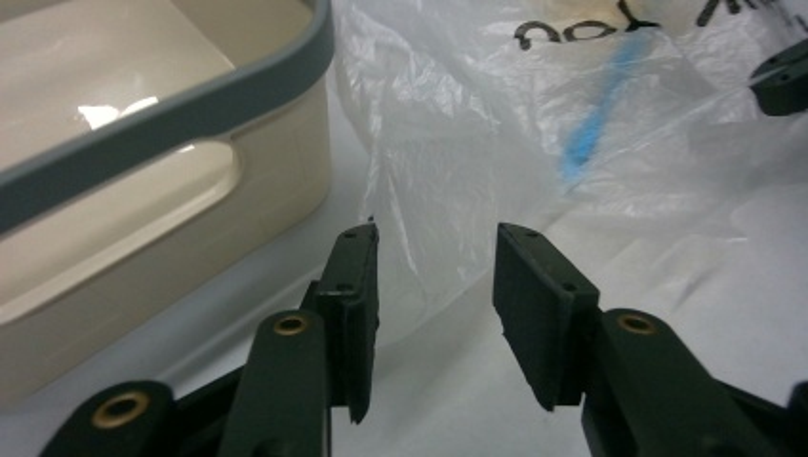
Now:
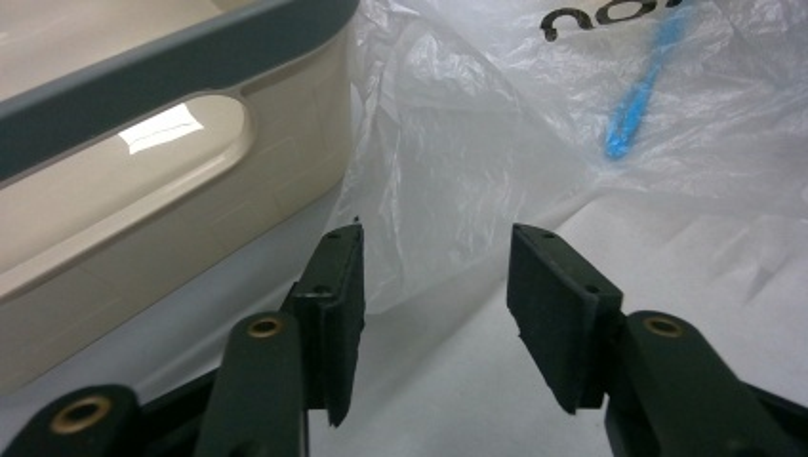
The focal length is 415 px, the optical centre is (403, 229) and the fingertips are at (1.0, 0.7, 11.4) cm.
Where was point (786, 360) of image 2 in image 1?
[707, 362]
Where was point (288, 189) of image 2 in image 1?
[273, 214]
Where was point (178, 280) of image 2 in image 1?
[174, 296]
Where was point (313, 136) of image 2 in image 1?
[295, 168]
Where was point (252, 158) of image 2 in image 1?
[240, 190]
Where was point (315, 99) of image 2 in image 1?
[296, 138]
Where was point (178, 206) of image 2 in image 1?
[174, 233]
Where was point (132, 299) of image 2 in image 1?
[132, 315]
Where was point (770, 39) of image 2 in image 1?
[711, 67]
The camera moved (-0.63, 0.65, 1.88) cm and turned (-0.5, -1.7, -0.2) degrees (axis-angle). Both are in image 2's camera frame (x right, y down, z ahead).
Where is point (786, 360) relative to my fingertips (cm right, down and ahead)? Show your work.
In image 1: (707, 362)
Lens distortion: small
Without the rotation = (707, 362) rotated by (0.5, 1.7, 0.2) degrees = (725, 362)
Shift in x = 725 - 786 = -61 px
Pixels from centre = 725 - 403 = 322 px
Depth = (focal length * move right - pixels from centre * move ahead) / shift = (415 * (-0.63) - 322 * 1.88) / (-61) = (-261.45 - 605.36) / (-61) = -866.81 / (-61) = 14.2 cm
Right of the camera = (x - centre x) * depth / focal length = (786 - 403) * 14.2 / 415 = 13.1 cm
Down from the camera = (y - centre y) * depth / focal length = (360 - 229) * 14.2 / 415 = 4.5 cm
From the fingertips = (right, down, depth) - fingertips = (13.1, 4.5, 14.2) - (1.0, 0.7, 11.4) = (12.1, 3.8, 2.8) cm
Between the fingers? no
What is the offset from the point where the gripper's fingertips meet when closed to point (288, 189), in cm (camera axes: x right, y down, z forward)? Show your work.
In image 1: (273, 214)
Lens distortion: small
Without the rotation = (273, 214) rotated by (0.5, 1.7, 0.2) degrees = (286, 210)
Shift in y = 210 - 189 = 21 px
Pixels from centre = 210 - 229 = -19 px
Depth = (focal length * move down - pixels from centre * move ahead) / shift = (415 * 0.65 - (-19) * 1.88) / 21 = (269.75 - (-35.72)) / 21 = 305.47 / 21 = 14.5 cm
Right of the camera = (x - centre x) * depth / focal length = (288 - 403) * 14.5 / 415 = -4.0 cm
Down from the camera = (y - centre y) * depth / focal length = (189 - 229) * 14.5 / 415 = -1.4 cm
From the fingertips = (right, down, depth) - fingertips = (-4.0, -1.4, 14.5) - (1.0, 0.7, 11.4) = (-5.0, -2.1, 3.1) cm
Between the fingers? no
